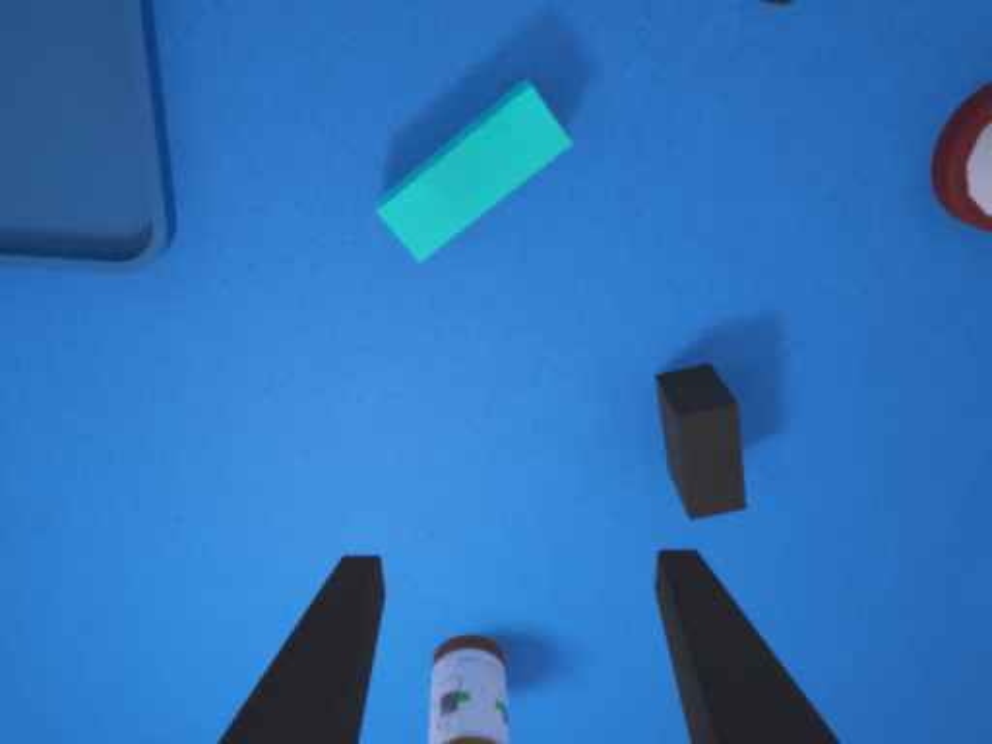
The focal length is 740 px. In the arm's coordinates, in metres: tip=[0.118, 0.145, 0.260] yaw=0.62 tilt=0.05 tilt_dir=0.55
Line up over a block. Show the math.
Block: at (473, 171)
Spot straight below the gripper: (482, 195)
Gap right in the image ≈ -0.003 m
Gap up in the image ≈ 0.012 m
Image right, in the arm's axes = (cos(yaw), sin(yaw)) = (cos(0.62), sin(0.62)) = (0.814, 0.581)
Image up, in the arm's axes = (-sin(yaw), cos(yaw)) = (-0.581, 0.814)
Move = gap right × image right + gap up × image up = -0.003 × (0.814, 0.581) + 0.012 × (-0.581, 0.814) = (-0.009, 0.008) m
Target = tip + move = (0.118, 0.145) + (-0.009, 0.008) = (0.109, 0.153) m
Length of the move = √((-0.009)² + 0.008²) = 0.012 m
Lined up already (within 0.02 m)? 0.012 < 0.02, so yes
